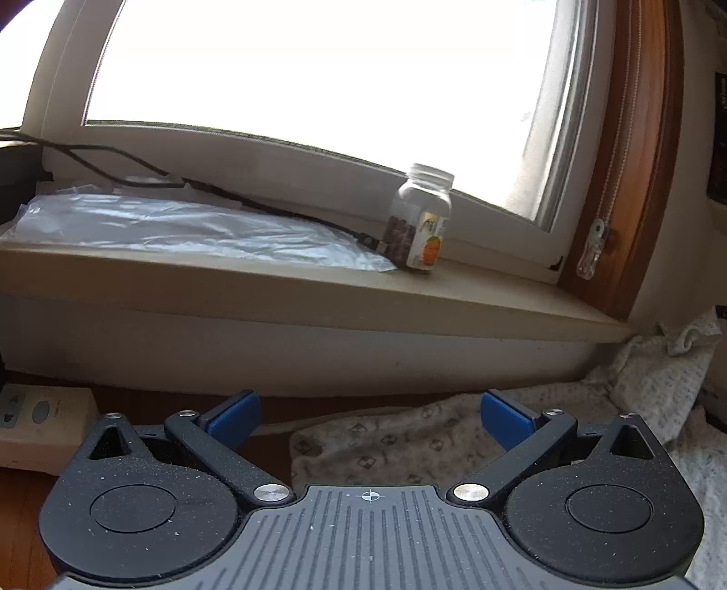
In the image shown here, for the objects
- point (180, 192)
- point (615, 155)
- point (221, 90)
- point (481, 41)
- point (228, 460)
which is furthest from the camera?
point (615, 155)

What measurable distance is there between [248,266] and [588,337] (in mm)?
364

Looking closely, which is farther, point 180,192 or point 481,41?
point 481,41

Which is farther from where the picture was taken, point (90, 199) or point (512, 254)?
point (512, 254)

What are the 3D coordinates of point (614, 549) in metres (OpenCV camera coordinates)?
(0.041, 0.041, 0.035)

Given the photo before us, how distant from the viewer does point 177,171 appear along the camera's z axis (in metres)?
0.238

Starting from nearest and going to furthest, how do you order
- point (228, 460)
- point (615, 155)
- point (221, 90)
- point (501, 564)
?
point (501, 564) → point (228, 460) → point (221, 90) → point (615, 155)

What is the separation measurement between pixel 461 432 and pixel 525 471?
192 mm

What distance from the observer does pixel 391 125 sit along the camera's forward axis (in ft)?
1.079

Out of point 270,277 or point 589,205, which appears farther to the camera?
point 589,205

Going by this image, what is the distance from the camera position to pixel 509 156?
0.396 meters

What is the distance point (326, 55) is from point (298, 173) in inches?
5.38

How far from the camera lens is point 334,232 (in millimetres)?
261

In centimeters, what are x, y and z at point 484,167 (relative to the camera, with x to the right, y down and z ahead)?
(14.2, -17.8, 39.0)

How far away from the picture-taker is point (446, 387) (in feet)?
1.090

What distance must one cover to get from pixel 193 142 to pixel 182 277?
0.526 feet

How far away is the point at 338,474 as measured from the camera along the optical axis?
187 millimetres

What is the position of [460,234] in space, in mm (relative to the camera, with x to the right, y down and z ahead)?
(103, -85, 381)

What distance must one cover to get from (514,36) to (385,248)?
37.7cm

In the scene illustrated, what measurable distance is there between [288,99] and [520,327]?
0.302 metres

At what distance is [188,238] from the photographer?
175mm

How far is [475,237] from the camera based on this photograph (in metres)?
0.390

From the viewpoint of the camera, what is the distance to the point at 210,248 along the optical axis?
177 millimetres
